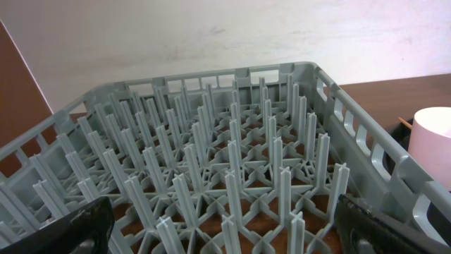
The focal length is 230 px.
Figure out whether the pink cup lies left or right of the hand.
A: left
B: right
B

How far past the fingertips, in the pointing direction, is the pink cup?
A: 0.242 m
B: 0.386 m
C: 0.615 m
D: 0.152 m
D

